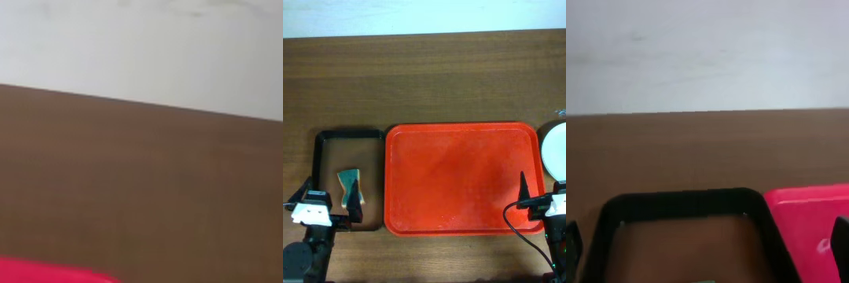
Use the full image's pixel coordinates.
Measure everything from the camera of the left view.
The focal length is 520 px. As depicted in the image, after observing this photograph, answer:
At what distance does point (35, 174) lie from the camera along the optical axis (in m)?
0.450

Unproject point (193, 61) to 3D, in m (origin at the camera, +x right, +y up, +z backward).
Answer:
(0.058, 0.092, -0.605)

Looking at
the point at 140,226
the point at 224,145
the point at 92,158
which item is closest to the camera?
the point at 140,226

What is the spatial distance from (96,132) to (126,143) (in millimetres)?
35

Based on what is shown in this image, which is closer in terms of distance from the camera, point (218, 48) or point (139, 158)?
point (139, 158)

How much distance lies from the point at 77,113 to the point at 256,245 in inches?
9.83

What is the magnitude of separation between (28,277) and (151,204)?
0.147 m

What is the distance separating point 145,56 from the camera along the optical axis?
0.600 m

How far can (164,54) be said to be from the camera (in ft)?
1.969

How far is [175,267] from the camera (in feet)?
1.224

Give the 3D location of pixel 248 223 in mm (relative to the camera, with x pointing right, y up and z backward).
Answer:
(88, -68, -439)

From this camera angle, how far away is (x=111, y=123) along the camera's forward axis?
56.2 cm

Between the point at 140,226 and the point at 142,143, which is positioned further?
the point at 142,143

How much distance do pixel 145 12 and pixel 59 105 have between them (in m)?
0.141

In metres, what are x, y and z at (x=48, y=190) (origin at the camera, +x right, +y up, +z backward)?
(-0.079, -0.041, -0.431)

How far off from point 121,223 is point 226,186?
12.4 centimetres

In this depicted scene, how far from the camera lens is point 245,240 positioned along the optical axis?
418 mm

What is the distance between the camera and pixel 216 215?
0.441 m

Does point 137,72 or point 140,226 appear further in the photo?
point 137,72

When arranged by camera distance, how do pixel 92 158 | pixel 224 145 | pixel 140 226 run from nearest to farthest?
pixel 140 226 → pixel 92 158 → pixel 224 145

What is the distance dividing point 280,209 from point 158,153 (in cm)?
12.7

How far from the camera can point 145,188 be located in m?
0.460

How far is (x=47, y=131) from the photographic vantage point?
0.523 meters
